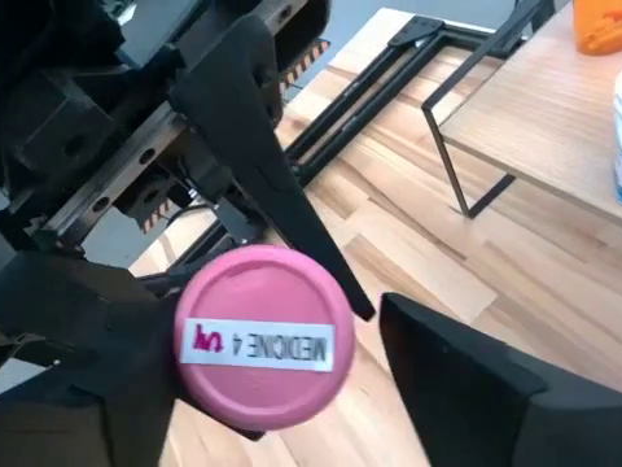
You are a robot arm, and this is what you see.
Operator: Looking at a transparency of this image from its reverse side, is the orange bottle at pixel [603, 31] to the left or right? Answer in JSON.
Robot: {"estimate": "left"}
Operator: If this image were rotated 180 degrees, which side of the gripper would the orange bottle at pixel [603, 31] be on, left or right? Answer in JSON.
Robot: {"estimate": "left"}
